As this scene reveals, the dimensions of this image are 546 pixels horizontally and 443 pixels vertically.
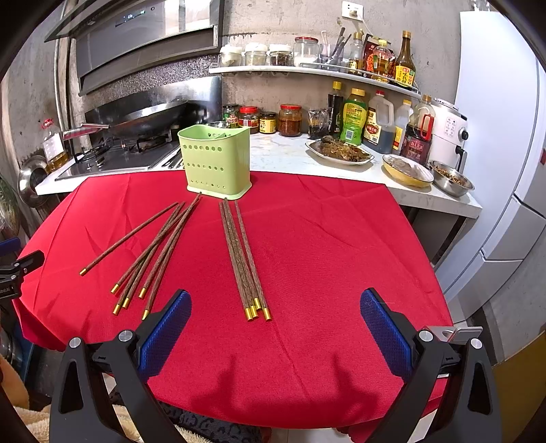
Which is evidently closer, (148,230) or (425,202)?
(148,230)

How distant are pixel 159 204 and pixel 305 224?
31.0 cm

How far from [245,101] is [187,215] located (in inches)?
25.95

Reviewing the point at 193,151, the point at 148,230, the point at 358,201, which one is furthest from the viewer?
the point at 358,201

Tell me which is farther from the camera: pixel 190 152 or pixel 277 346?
pixel 190 152

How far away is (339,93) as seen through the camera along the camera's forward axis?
0.681m

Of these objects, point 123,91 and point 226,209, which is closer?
point 226,209

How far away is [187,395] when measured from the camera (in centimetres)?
15.8

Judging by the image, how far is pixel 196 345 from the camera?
20.5 centimetres

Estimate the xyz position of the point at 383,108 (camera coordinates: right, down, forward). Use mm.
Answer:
(431, -493, 649)

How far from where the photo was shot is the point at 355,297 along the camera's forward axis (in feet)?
0.857

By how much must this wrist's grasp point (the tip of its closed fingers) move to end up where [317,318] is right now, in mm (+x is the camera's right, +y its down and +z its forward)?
(50, 69, 111)

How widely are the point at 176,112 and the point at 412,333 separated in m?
0.839

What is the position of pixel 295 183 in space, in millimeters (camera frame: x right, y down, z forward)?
(46, -113, 476)

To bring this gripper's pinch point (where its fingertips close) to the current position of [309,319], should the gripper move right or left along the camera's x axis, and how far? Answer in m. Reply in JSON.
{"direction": "right", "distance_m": 0.040}

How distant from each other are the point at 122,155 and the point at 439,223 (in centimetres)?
138.1

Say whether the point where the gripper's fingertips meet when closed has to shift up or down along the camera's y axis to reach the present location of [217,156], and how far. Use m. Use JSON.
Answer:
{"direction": "up", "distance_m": 0.179}

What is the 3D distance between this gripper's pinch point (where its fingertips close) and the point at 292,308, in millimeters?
135

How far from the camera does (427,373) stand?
0.142 feet

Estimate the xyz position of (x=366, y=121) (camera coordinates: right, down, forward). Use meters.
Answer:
(0.375, -0.456, 0.719)

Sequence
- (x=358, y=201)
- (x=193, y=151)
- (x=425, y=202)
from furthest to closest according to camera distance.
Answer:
(x=425, y=202) > (x=358, y=201) > (x=193, y=151)

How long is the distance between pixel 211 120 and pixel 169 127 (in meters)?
0.223

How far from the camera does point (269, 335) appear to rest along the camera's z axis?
0.222 m

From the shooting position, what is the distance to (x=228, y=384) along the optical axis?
175 millimetres

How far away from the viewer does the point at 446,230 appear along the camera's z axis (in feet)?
2.260

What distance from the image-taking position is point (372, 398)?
0.159m

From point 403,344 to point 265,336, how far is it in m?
0.187
